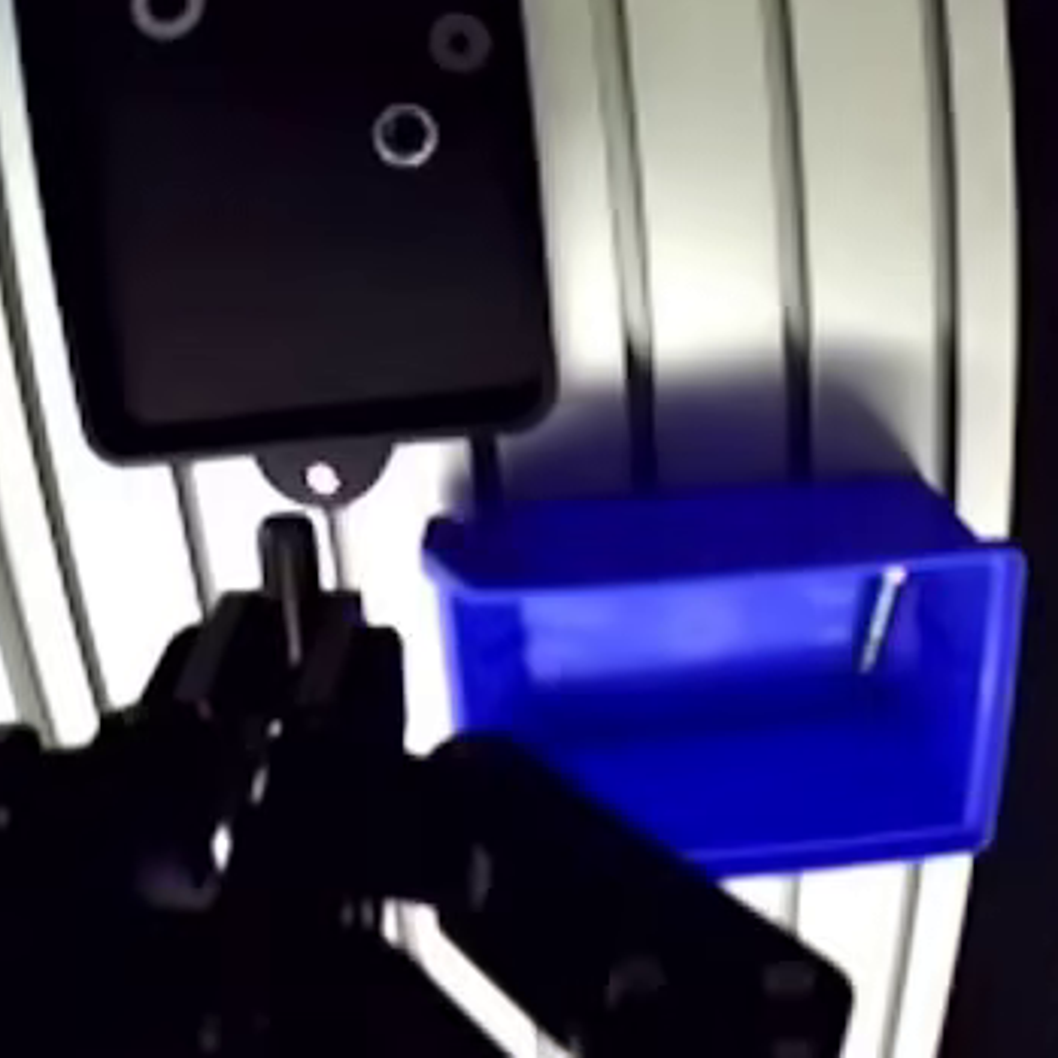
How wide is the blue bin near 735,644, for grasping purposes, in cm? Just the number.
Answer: 11.6
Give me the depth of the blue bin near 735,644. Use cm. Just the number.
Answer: 38.5
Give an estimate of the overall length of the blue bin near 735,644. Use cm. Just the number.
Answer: 16.7
